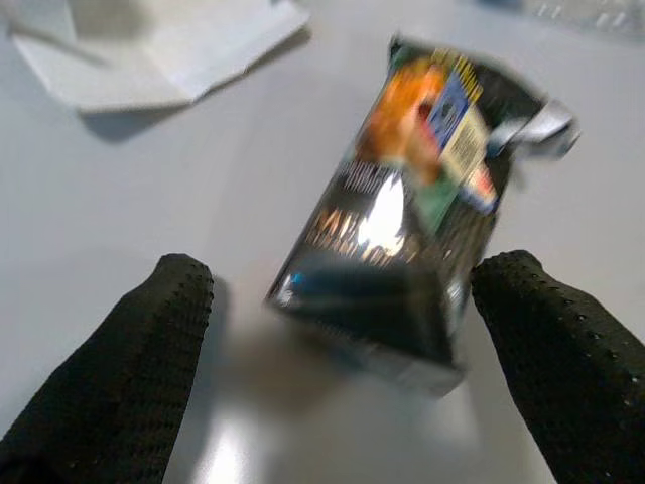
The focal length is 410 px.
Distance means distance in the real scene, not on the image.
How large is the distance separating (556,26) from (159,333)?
227 millimetres

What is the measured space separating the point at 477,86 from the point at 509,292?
73 millimetres

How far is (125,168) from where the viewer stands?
0.128 metres

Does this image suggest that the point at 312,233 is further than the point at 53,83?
No

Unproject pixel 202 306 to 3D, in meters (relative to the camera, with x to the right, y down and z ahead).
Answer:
(-0.027, 0.015, 0.089)

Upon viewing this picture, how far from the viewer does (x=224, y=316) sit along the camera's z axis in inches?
4.28

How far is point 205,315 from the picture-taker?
0.300 feet

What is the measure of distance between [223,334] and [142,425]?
0.147 feet

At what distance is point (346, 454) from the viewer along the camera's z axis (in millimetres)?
96

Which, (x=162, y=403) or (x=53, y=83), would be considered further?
(x=53, y=83)

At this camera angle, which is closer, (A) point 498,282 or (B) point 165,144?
(A) point 498,282

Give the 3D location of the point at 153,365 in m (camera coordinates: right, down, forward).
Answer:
(-0.027, 0.021, 0.065)

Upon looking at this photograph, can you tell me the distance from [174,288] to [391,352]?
47 mm

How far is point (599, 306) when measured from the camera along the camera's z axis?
70mm

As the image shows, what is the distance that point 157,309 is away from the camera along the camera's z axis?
2.76 inches

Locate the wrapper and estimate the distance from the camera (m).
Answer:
(404, 222), 0.100 m

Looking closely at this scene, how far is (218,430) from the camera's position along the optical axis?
0.315ft

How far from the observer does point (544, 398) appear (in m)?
0.071
